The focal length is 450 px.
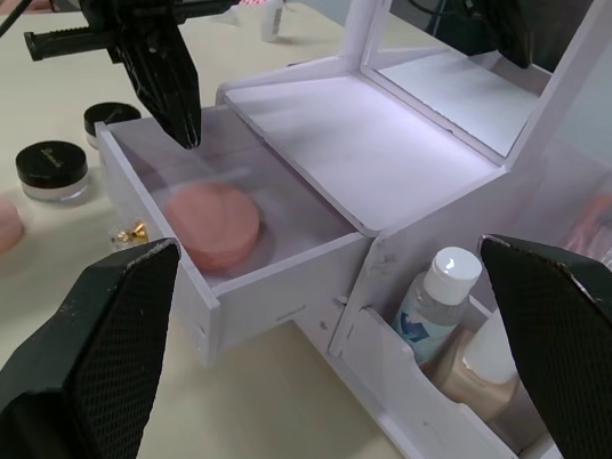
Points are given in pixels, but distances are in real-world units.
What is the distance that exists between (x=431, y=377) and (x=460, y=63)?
12.21 inches

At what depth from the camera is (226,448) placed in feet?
0.86

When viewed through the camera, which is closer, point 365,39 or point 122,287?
point 122,287

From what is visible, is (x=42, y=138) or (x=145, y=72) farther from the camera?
(x=42, y=138)

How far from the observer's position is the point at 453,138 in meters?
0.33

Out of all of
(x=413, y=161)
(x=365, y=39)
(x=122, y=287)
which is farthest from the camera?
(x=365, y=39)

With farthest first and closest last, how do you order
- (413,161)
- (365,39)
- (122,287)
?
(365,39) > (413,161) > (122,287)

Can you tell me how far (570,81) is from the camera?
24.8cm

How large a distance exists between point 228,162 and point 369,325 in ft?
0.49

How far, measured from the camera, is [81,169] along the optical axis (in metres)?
0.38

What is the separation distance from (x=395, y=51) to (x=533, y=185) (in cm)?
17.4

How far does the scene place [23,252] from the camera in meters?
0.33

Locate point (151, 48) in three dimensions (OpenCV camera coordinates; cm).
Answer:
(-8.6, -10.0, 23.9)

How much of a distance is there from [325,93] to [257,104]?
6.5 centimetres

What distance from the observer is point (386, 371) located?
0.912 ft

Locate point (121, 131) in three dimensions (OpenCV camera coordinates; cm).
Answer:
(-11.3, -5.9, 26.7)

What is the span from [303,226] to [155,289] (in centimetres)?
20.4

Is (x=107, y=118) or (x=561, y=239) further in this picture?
(x=107, y=118)

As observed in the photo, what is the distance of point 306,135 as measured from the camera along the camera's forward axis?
0.29 meters

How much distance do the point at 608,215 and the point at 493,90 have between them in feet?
0.54

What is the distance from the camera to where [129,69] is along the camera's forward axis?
0.25 m

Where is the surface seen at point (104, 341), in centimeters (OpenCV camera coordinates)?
(-2.9, 1.6, 6.3)

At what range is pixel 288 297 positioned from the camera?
0.753ft
